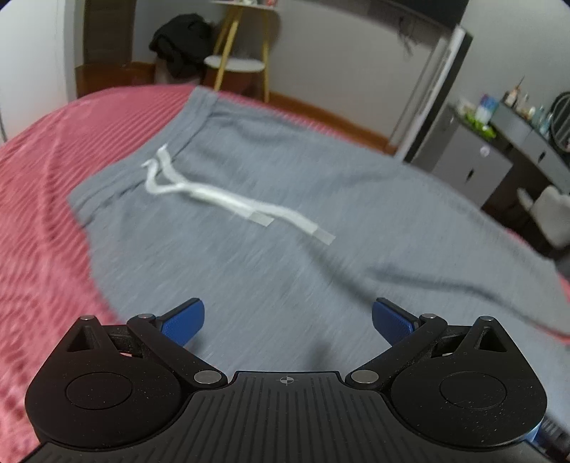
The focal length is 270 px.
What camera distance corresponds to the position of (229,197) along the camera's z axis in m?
0.28

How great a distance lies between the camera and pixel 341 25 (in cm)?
122.8

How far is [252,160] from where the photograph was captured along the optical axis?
35.0 cm

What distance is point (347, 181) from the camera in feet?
1.21

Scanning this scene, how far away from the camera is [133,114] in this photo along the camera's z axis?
387mm

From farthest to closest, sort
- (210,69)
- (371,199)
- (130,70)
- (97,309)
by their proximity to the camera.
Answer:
(130,70), (210,69), (371,199), (97,309)

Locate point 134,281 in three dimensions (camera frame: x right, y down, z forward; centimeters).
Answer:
(-13.3, 3.9, 20.3)

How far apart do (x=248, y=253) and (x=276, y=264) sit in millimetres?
29

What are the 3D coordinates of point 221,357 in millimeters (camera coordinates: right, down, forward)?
(-52, 95, 191)

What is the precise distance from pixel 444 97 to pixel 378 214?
1.29 metres

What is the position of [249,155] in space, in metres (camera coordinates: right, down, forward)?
(-0.052, -0.115, 0.356)

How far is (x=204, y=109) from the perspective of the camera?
39.5 centimetres

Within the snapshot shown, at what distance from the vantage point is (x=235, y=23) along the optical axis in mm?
1097

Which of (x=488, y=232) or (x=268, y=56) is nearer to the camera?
(x=488, y=232)

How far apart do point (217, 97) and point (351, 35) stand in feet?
4.63

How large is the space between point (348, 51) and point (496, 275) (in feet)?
5.27

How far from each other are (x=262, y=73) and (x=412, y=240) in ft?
5.49

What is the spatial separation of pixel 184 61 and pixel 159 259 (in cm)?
165.0

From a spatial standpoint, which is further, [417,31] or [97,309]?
[417,31]

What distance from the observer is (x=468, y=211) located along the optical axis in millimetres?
412

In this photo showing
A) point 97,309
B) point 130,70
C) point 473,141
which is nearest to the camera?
point 97,309

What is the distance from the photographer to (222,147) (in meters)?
0.35
